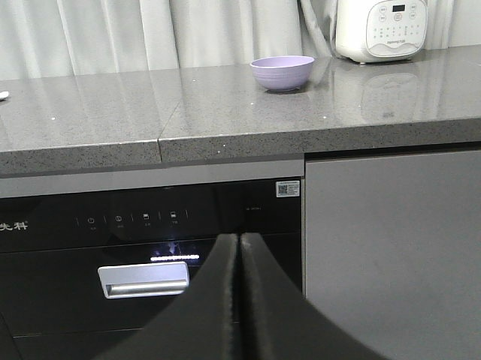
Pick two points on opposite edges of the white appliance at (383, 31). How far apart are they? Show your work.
Actual span: about 22.6 cm
Endpoints: (336, 31), (425, 31)
Apparent span = 425 - 336 = 89 px
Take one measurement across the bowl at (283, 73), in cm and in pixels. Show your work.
Actual span: about 11.2 cm
Endpoints: (253, 73), (309, 73)
Apparent span = 309 - 253 = 56 px
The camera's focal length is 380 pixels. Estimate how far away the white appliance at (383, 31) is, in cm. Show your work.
Distance = focal length * actual span / apparent span = 380 * 22.6 / 89 = 96.5 cm
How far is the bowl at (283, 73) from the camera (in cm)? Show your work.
Distance = focal length * actual span / apparent span = 380 * 11.2 / 56 = 76.0 cm
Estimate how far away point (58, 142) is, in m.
0.60
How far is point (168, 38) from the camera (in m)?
1.13
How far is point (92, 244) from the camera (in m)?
0.68
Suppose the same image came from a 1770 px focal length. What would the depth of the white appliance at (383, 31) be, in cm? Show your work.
Distance = focal length * actual span / apparent span = 1770 * 22.6 / 89 = 449.5 cm
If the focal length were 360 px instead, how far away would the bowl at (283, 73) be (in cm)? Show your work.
Distance = focal length * actual span / apparent span = 360 * 11.2 / 56 = 72.0 cm
